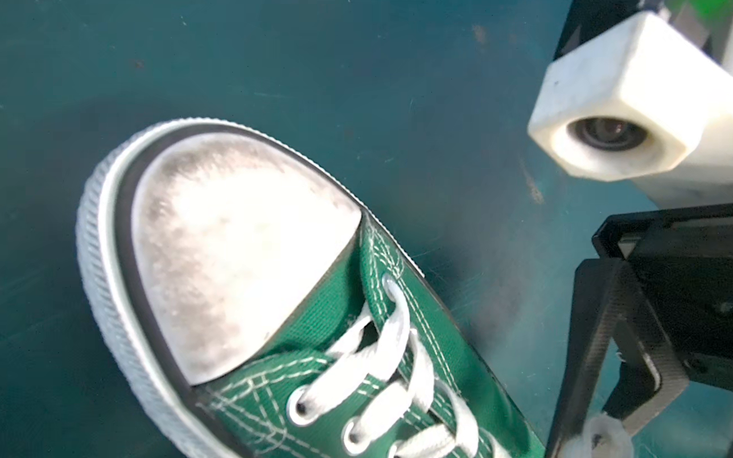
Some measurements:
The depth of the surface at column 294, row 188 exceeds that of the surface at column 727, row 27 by 3.8 cm.
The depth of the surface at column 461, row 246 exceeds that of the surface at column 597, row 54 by 12.1 cm.
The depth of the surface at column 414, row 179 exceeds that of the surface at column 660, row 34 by 12.3 cm.
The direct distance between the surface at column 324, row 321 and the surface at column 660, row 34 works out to 9.3 cm.
